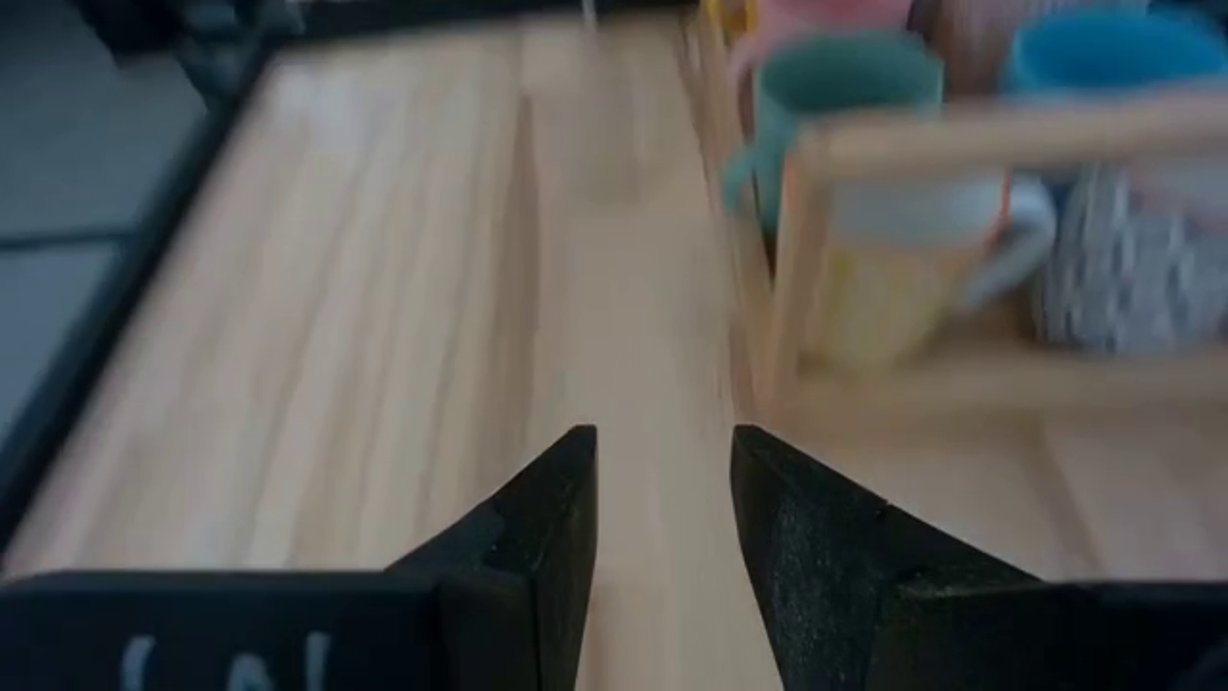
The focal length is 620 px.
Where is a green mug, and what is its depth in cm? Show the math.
Location: (837, 73)
Opposite edges: (723, 181), (912, 37)
Apparent span = √((912 − 723)² + (181 − 37)²) = 238 px
True span ≈ 12.5 cm
Depth = focal length × true span / apparent span = 620 × 12.5 / 238 = 32.6 cm
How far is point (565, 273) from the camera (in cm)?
39.0
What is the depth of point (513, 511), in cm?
7.3
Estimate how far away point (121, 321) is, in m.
0.402
